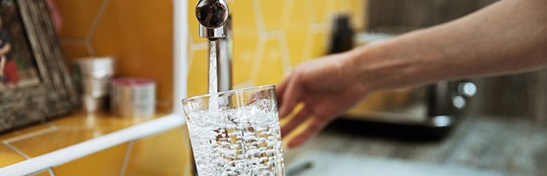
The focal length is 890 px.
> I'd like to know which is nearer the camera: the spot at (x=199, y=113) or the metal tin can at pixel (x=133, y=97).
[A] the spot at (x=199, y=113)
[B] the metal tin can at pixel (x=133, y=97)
[A] the spot at (x=199, y=113)
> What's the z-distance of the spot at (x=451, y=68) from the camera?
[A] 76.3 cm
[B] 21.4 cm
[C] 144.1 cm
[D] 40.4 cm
[C] 144.1 cm
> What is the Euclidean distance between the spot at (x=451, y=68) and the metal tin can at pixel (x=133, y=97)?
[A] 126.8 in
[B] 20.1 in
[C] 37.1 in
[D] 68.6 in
[B] 20.1 in
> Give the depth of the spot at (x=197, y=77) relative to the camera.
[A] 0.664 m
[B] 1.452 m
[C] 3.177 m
[B] 1.452 m
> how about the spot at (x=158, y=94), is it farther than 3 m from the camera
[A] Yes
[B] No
[B] No
